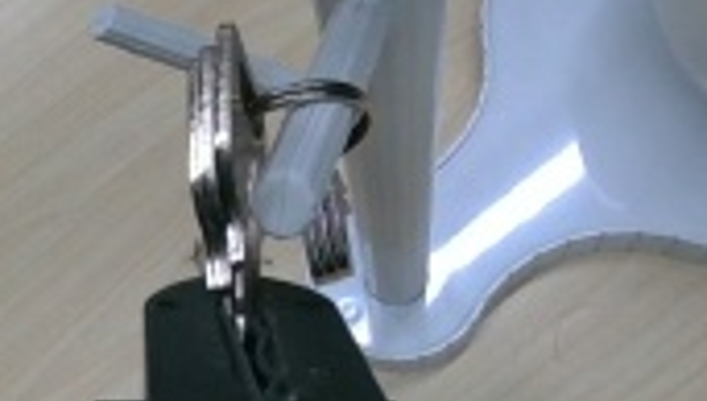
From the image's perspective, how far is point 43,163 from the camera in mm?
347

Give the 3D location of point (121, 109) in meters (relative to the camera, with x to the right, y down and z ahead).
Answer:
(-0.093, -0.037, 0.354)

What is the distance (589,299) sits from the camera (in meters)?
0.318

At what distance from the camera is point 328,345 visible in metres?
0.096

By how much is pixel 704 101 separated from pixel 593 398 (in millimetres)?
105

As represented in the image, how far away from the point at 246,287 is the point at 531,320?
8.57 inches

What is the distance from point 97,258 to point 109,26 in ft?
0.586

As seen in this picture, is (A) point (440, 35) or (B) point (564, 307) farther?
(B) point (564, 307)

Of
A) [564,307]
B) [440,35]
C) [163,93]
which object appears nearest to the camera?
[440,35]

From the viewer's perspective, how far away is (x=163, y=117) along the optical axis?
1.154 feet

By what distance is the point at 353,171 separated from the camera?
212 millimetres

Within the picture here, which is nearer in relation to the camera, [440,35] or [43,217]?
[440,35]

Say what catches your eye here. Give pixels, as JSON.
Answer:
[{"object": "peg", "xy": [312, 113]}]

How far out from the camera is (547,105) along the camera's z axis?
13.01 inches

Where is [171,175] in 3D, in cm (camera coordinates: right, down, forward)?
(-7.0, -1.0, 34.2)

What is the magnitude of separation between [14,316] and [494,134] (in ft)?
0.610

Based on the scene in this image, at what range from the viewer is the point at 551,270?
322mm

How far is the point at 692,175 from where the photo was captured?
0.318 meters
